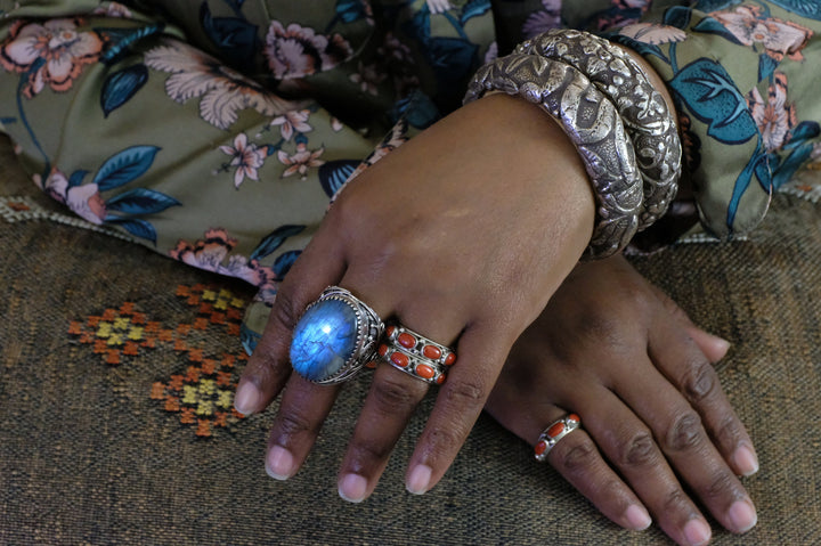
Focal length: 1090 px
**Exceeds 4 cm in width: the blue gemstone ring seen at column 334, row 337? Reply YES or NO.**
NO

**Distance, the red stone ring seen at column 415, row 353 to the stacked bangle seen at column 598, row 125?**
9.7 cm

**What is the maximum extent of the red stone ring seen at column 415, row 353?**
2.3 cm

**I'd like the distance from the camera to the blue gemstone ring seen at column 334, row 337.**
34.7 cm

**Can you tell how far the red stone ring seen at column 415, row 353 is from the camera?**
35.2 cm

